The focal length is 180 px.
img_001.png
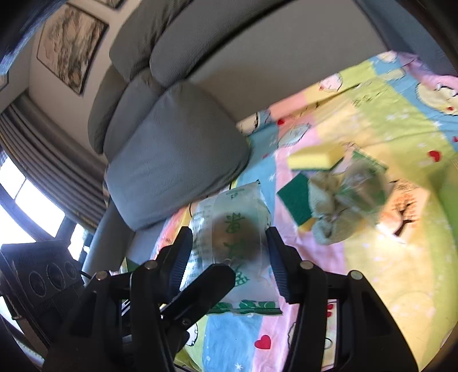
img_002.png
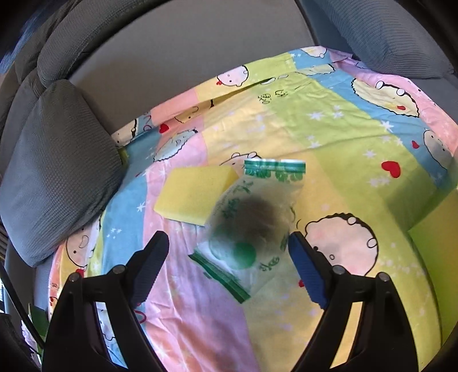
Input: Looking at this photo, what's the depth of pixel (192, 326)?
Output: 0.124 metres.
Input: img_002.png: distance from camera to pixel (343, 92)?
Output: 0.224 metres.
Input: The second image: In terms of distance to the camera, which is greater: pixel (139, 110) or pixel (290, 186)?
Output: Pixel (139, 110).
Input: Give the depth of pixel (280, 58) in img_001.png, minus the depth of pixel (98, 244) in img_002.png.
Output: 0.144 metres.
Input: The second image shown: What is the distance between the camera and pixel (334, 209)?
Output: 0.138 metres.
